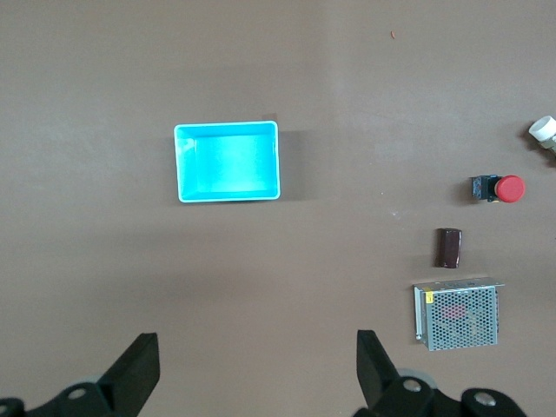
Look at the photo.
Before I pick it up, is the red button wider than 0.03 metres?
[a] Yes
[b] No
[a] Yes
